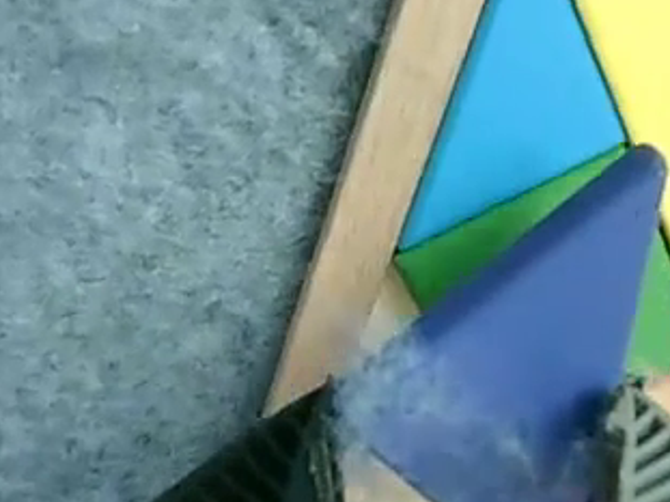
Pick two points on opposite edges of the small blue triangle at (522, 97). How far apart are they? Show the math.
Physical span: about 2.4 cm
Opposite edges: (459, 74), (623, 134)
Apparent span = sqrt((623 - 459)^2 + (134 - 74)^2) = 175 px
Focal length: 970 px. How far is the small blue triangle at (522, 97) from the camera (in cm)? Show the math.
Distance from the camera = focal length * physical span / apparent span = 970 * 2.4 / 175 = 13.3 cm
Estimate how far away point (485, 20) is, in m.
0.127
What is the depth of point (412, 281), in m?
0.139
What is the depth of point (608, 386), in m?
0.120
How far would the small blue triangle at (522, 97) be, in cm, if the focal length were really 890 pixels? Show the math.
Distance from the camera = focal length * physical span / apparent span = 890 * 2.4 / 175 = 12.2 cm
